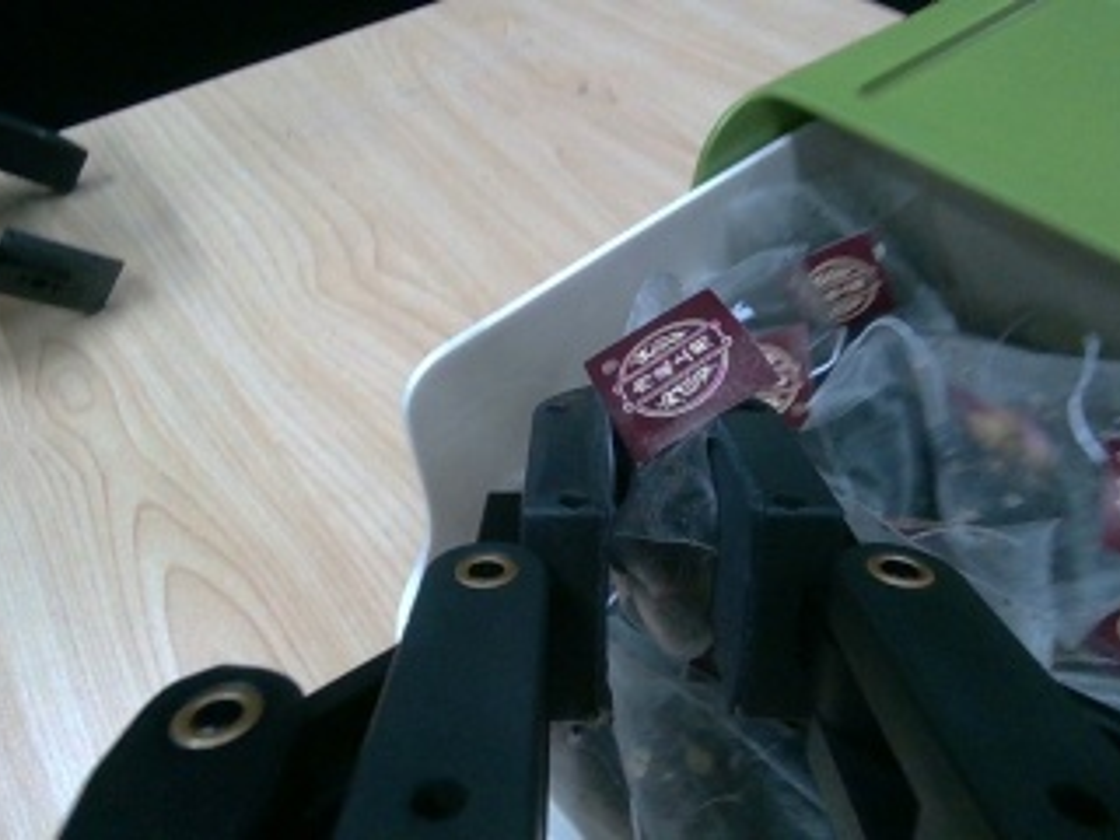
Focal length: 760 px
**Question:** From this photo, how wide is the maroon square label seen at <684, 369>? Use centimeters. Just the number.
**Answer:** 2.0

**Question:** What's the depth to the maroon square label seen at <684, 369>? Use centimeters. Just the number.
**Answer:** 9.9

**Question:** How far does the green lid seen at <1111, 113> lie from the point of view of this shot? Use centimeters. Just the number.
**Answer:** 14.9

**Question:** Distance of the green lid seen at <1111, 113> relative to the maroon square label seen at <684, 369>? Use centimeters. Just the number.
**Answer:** 11.8

